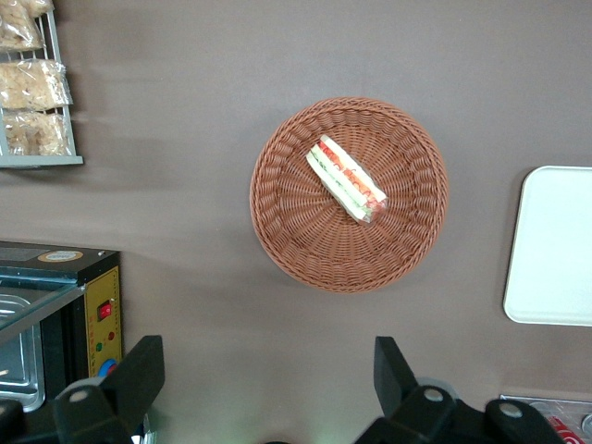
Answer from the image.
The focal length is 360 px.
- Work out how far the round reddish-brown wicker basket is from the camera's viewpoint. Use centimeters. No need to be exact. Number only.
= 59
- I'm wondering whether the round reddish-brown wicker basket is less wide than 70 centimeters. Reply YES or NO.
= YES
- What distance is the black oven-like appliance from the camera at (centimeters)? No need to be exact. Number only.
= 49
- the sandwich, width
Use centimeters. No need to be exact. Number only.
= 5
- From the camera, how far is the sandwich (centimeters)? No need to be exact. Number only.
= 48
